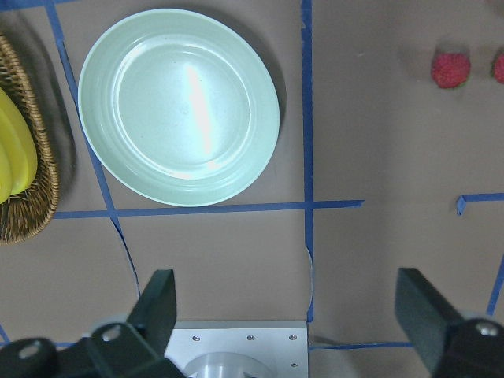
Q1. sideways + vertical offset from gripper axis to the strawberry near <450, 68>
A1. Right 15.3 centimetres, up 10.7 centimetres.

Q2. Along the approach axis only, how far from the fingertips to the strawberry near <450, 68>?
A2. 19.1 centimetres.

